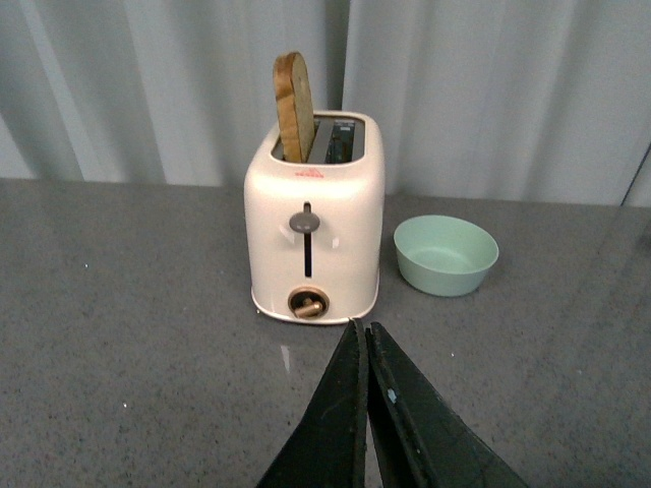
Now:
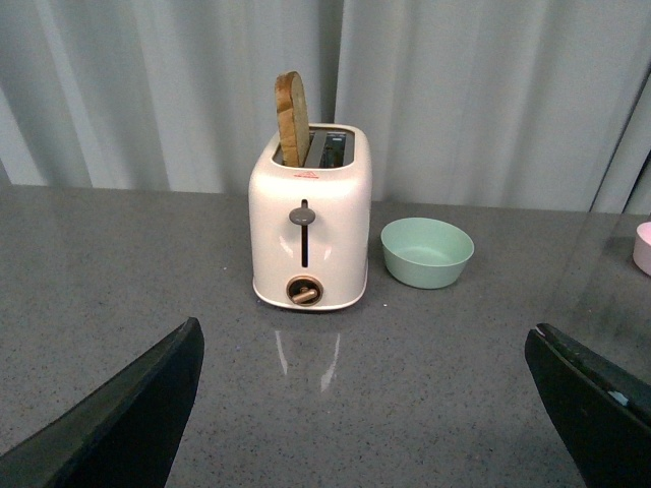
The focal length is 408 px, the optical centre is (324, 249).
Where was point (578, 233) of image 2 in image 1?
[610, 230]
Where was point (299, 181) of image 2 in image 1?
[301, 181]
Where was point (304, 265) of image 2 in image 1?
[308, 275]
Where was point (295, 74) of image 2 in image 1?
[297, 55]
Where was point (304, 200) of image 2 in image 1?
[307, 203]
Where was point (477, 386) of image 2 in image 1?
[505, 416]
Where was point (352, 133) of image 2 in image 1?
[362, 122]
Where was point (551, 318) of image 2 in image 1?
[587, 332]
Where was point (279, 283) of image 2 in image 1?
[279, 294]
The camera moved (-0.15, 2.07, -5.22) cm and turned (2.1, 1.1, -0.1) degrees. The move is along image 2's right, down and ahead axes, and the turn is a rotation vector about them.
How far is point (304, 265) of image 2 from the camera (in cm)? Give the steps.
Match in image 1: (308, 275)
Lens distortion: small
Without the rotation = (308, 275) rotated by (-2.1, -1.1, 0.1) degrees = (300, 290)
Parallax in y = 290 - 265 = 25 px
Pixels from centre = 290 - 249 = 41 px
Depth = (focal length * move down - pixels from centre * move ahead) / parallax = (408 * 2.07 - 41 * (-5.22)) / 25 = (844.56 - (-214.02)) / 25 = 1058.58 / 25 = 42.3 cm
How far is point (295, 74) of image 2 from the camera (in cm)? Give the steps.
Match in image 1: (297, 55)
Lens distortion: small
Without the rotation = (297, 55) rotated by (-2.1, -1.1, 0.1) degrees = (290, 73)
Parallax in x = 290 - 295 = -5 px, too small to triangulate
Estimated depth ≈ 43.6 cm
